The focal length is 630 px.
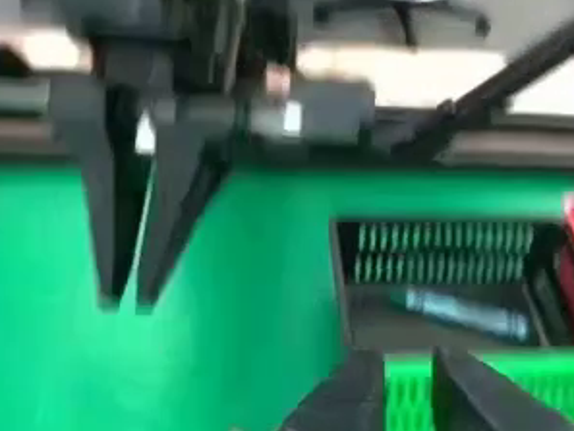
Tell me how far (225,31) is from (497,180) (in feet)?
1.031

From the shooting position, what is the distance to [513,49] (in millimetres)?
2108

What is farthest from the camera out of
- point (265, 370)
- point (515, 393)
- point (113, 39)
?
point (265, 370)

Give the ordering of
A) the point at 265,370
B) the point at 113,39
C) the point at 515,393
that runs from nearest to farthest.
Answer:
the point at 515,393 < the point at 113,39 < the point at 265,370

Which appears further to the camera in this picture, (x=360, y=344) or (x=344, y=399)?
(x=360, y=344)

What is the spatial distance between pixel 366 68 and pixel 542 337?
0.329m

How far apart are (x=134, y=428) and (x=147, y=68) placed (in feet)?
0.607

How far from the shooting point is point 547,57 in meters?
0.426

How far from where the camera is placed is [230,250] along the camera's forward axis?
425mm

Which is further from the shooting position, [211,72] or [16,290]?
[16,290]

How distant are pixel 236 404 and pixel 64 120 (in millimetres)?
174

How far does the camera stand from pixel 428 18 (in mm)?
2263

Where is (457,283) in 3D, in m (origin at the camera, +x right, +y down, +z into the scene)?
(0.114, 0.045, 0.406)

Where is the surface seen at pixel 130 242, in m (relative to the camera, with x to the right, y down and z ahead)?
(-0.062, 0.012, 0.260)

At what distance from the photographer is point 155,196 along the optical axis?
261 mm

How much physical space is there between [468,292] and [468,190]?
0.367ft

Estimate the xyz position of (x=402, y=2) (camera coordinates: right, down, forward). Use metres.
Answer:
(0.410, -0.737, 2.213)

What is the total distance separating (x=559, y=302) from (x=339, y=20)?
1.986m

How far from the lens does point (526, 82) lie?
0.438 m

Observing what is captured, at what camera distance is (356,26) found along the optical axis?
219.5 centimetres

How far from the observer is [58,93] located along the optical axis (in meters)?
0.266

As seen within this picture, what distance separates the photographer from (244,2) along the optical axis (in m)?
0.245

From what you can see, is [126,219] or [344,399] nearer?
[344,399]
